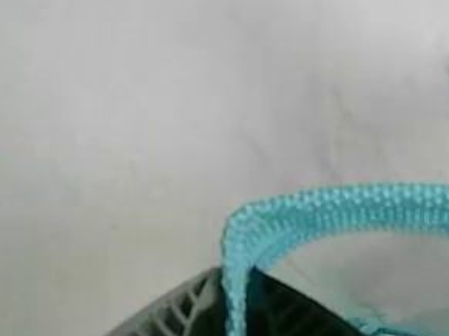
- the surface at x=272, y=152 distance to camera: 29.2 cm.
- real distance the surface at x=275, y=156 to the surface at x=152, y=164: 5.3 cm.
- more distant: the surface at x=68, y=93 or the surface at x=367, y=284: The surface at x=68, y=93.
- Euclidean distance the surface at x=37, y=302 to the surface at x=411, y=49: 18.9 cm.
- the surface at x=68, y=93 → the surface at x=272, y=152 length: 9.6 cm.
- sensor-to-surface at x=37, y=302 distance: 30.5 cm.
- depth reading for the surface at x=152, y=164: 30.2 cm.
- the surface at x=411, y=49 distance from lens: 28.5 cm.
